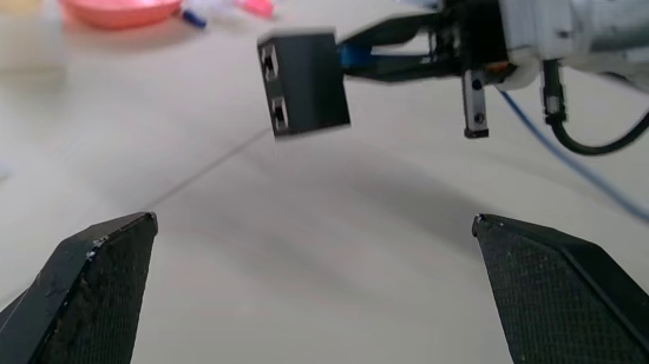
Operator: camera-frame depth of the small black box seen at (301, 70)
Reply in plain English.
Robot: From where the picture was taken, the small black box seen at (301, 70) is about 261 millimetres away.
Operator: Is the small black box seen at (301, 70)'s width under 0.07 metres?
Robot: Yes.
